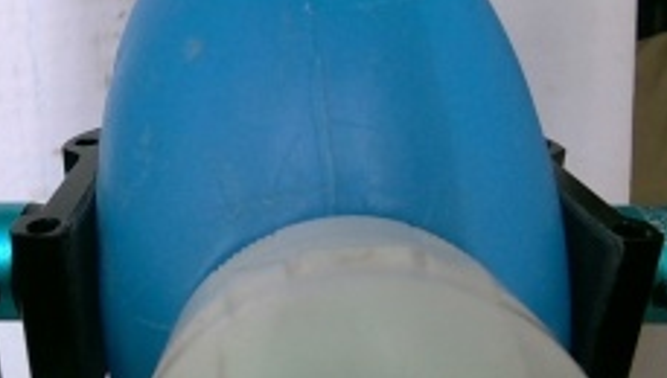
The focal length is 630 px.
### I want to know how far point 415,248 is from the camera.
Around 0.07 metres.

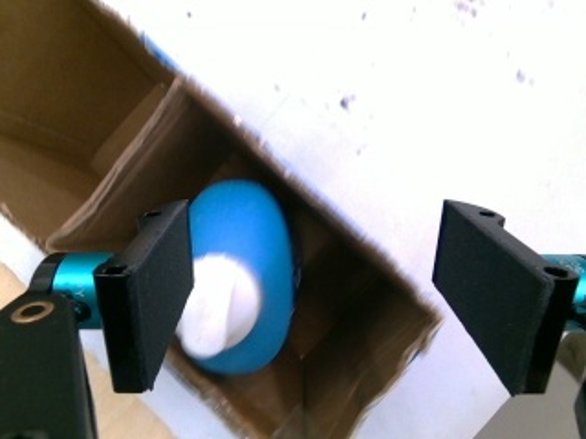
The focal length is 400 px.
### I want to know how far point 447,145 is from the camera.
Around 0.33 metres.

